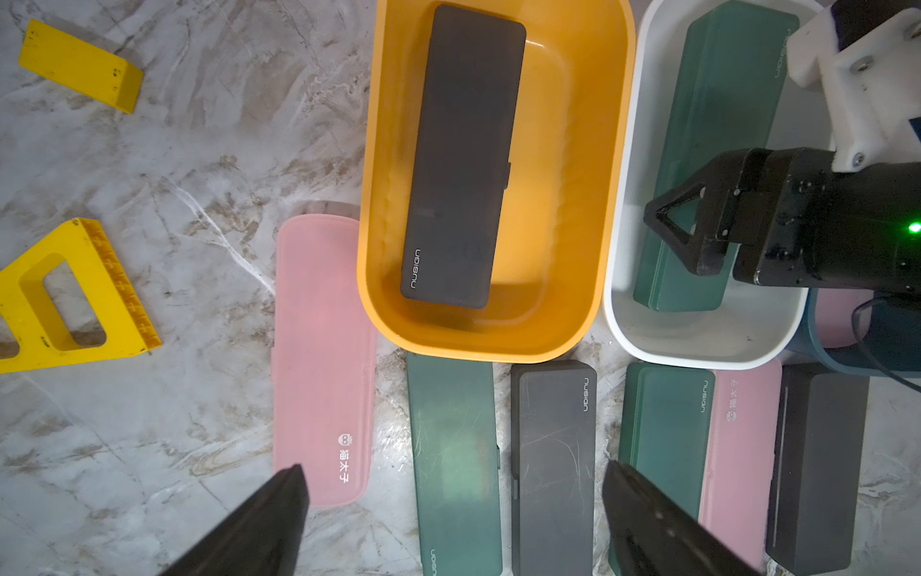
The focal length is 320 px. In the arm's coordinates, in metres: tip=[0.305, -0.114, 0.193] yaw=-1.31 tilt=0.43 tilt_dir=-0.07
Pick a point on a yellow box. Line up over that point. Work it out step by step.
Yellow box: at (78, 75)
Spot straight below the gripper: (426, 354)
Error right in the picture ≈ -0.228 m
Error up in the picture ≈ 0.183 m
Picture right, in the arm's axes = (cos(yaw), sin(yaw)) = (cos(-1.31), sin(-1.31)) = (0.258, -0.966)
Picture up, in the arm's axes = (-sin(yaw), cos(yaw)) = (0.966, 0.258)
Move = error right × picture right + error up × picture up = -0.228 × (0.258, -0.966) + 0.183 × (0.966, 0.258) = (0.118, 0.267) m
Target = tip + move = (0.305, -0.114) + (0.118, 0.267) = (0.423, 0.153) m
Length of the move = √(0.118² + 0.267²) = 0.292 m
Lined up before moving (within 0.02 m)? 0.292 ≥ 0.02, so no
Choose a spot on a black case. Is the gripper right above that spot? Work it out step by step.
Black case: at (462, 166)
Spot straight below the gripper: (426, 354)
Error right in the picture ≈ 0.027 m
Error up in the picture ≈ 0.131 m
Picture right, in the arm's axes = (cos(yaw), sin(yaw)) = (cos(-1.31), sin(-1.31)) = (0.258, -0.966)
Picture up, in the arm's axes = (-sin(yaw), cos(yaw)) = (0.966, 0.258)
Move = error right × picture right + error up × picture up = 0.027 × (0.258, -0.966) + 0.131 × (0.966, 0.258) = (0.134, 0.008) m
Target = tip + move = (0.305, -0.114) + (0.134, 0.008) = (0.439, -0.106) m
Length of the move = √(0.134² + 0.008²) = 0.134 m
Lined up (within 0.02 m)? 0.134 ≥ 0.02, so no
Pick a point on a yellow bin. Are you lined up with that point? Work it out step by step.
Yellow bin: at (535, 318)
Spot straight below the gripper: (426, 354)
Error right in the picture ≈ 0.090 m
Error up in the picture ≈ 0.023 m
Picture right, in the arm's axes = (cos(yaw), sin(yaw)) = (cos(-1.31), sin(-1.31)) = (0.258, -0.966)
Picture up, in the arm's axes = (-sin(yaw), cos(yaw)) = (0.966, 0.258)
Move = error right × picture right + error up × picture up = 0.090 × (0.258, -0.966) + 0.023 × (0.966, 0.258) = (0.045, -0.081) m
Target = tip + move = (0.305, -0.114) + (0.045, -0.081) = (0.350, -0.195) m
Length of the move = √(0.045² + (-0.081)²) = 0.093 m
Lined up (within 0.02 m)? 0.093 ≥ 0.02, so no
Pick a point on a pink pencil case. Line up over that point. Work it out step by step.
Pink pencil case: at (324, 351)
Spot straight below the gripper: (426, 354)
Error right in the picture ≈ -0.078 m
Error up in the picture ≈ 0.002 m
Picture right, in the arm's axes = (cos(yaw), sin(yaw)) = (cos(-1.31), sin(-1.31)) = (0.258, -0.966)
Picture up, in the arm's axes = (-sin(yaw), cos(yaw)) = (0.966, 0.258)
Move = error right × picture right + error up × picture up = -0.078 × (0.258, -0.966) + 0.002 × (0.966, 0.258) = (-0.018, 0.076) m
Target = tip + move = (0.305, -0.114) + (-0.018, 0.076) = (0.287, -0.038) m
Length of the move = √((-0.018)² + 0.076²) = 0.078 m
Lined up before moving (within 0.02 m)? 0.078 ≥ 0.02, so no
